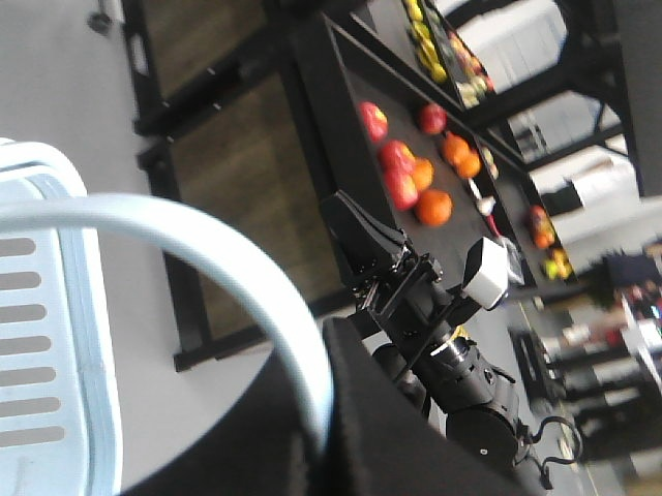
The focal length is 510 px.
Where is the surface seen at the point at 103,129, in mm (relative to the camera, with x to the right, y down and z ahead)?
(-623, -289, 1502)

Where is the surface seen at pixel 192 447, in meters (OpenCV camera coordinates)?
(-0.016, 0.029, 0.067)

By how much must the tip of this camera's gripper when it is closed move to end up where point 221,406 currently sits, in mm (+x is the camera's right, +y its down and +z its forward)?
(-275, 485, 1359)

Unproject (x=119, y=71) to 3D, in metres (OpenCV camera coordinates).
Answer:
(-0.638, -0.506, 1.658)

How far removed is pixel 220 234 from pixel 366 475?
52mm

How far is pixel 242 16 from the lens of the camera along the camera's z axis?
1.379 meters

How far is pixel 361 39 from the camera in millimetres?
1443

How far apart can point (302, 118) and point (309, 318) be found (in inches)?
45.18

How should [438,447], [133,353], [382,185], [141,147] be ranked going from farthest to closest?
1. [141,147]
2. [133,353]
3. [382,185]
4. [438,447]

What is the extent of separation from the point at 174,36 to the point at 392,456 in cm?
164.4

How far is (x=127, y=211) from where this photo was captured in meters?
0.106

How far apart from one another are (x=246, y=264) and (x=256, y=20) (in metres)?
1.381

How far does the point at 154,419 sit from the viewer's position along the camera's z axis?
129.1 cm

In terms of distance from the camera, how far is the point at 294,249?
121.4 centimetres

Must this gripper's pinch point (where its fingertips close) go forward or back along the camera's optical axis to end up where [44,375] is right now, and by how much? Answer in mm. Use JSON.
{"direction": "forward", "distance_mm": 151}

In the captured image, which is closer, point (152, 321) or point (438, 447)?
point (438, 447)

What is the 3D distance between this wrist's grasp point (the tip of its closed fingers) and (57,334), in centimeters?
19.5

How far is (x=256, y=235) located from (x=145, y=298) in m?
0.392

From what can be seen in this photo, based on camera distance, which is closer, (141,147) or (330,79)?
(330,79)

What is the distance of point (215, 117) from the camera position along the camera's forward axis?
1383 mm

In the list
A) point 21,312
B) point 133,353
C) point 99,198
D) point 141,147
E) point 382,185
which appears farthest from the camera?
point 141,147

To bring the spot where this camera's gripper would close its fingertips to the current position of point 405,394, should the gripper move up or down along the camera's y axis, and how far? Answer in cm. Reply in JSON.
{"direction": "down", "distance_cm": 10.3}

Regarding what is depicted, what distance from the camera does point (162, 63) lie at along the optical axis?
1.552m

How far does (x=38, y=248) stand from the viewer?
0.271 meters

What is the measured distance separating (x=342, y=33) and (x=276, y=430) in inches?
50.39

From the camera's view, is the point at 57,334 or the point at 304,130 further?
the point at 304,130

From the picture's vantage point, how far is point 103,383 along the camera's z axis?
0.264 metres
